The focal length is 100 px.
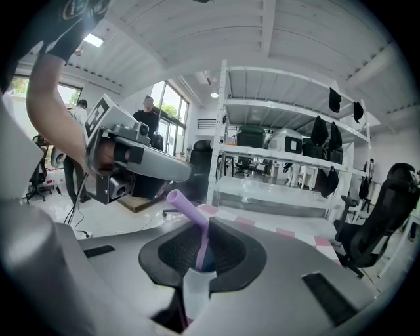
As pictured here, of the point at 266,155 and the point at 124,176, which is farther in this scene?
the point at 266,155

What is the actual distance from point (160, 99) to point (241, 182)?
4.917m

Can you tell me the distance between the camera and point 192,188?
112.0 centimetres

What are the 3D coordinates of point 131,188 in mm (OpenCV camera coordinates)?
(-138, 36, 145)

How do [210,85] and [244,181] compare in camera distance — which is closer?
[244,181]

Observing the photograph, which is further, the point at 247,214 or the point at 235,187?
the point at 247,214

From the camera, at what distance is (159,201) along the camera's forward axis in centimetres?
173.8

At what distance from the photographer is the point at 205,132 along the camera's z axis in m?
6.523

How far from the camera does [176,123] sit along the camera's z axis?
5.077m

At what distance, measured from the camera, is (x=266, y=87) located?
3.000ft

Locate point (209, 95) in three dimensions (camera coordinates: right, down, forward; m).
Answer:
(-0.036, -4.384, 5.191)

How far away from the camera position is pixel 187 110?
565.1 centimetres

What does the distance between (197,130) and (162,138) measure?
3.278 m

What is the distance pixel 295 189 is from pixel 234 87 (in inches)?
62.28

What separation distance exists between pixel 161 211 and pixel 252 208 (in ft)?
4.838

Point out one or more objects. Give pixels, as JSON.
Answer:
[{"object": "purple straw", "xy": [186, 209]}]

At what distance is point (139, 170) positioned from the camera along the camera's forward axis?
0.335 feet

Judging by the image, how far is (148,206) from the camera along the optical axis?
1.450 meters
